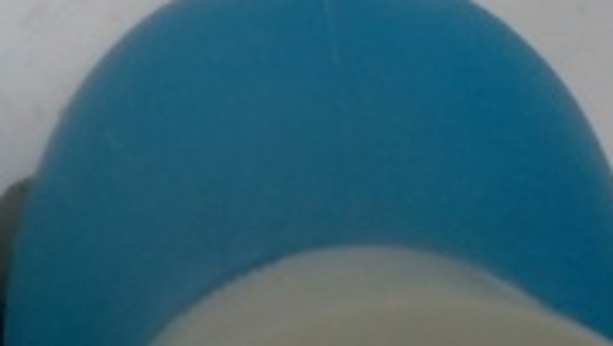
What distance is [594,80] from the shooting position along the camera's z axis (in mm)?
361

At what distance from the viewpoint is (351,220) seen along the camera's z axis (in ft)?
0.263

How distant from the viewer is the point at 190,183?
0.082 meters

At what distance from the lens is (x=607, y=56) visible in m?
0.360

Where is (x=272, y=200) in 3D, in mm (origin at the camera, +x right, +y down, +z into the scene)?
(-4, 3, 81)

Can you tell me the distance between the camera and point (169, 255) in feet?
0.259

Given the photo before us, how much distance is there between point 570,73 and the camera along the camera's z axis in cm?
36.0

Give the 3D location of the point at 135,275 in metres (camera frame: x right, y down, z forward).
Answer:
(-0.019, 0.011, 0.079)

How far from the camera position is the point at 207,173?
8.2 centimetres

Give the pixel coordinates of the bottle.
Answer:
(337, 142)

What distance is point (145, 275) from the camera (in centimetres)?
7.9
